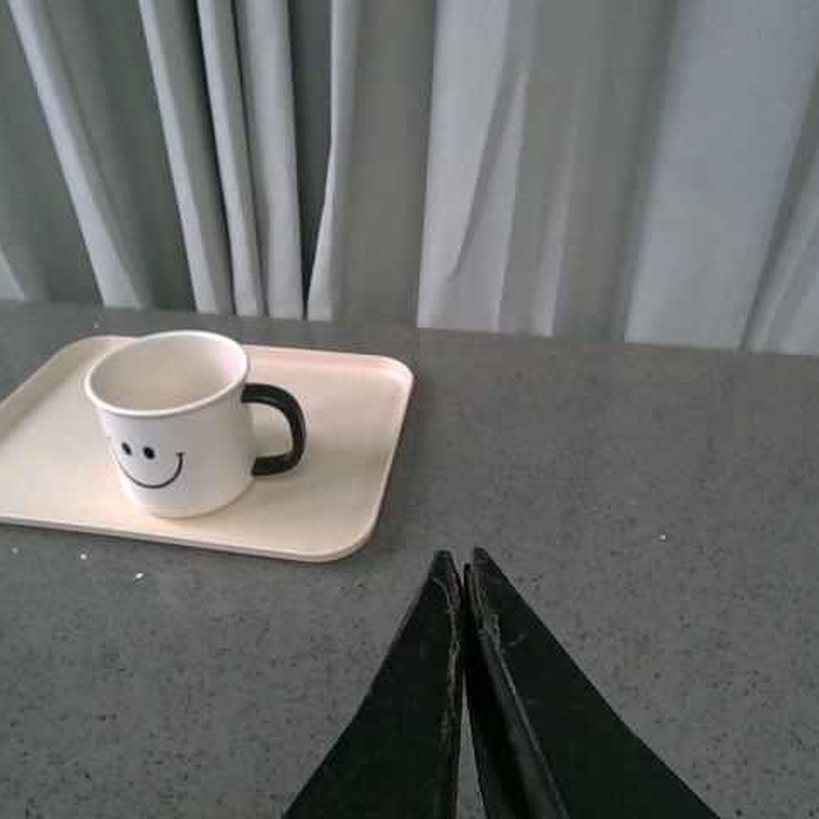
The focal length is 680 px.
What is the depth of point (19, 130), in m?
0.63
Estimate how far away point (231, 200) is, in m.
0.60
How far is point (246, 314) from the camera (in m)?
0.67
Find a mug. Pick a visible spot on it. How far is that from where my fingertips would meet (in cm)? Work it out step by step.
Where the fingertips would meet: pixel (460, 570), depth ≈ 10.0 cm
Mug: pixel (173, 393), depth ≈ 45.9 cm
Forward = object depth - fingertip depth = 45.9 - 10.0 = 35.9 cm
Right of the fingertips ≈ -16.6 cm
Down from the fingertips ≈ -3.9 cm
Straight-line distance = √(forward² + right² + down²) = √(35.9² + (-16.6)² + (-3.9)²) = 39.7 cm
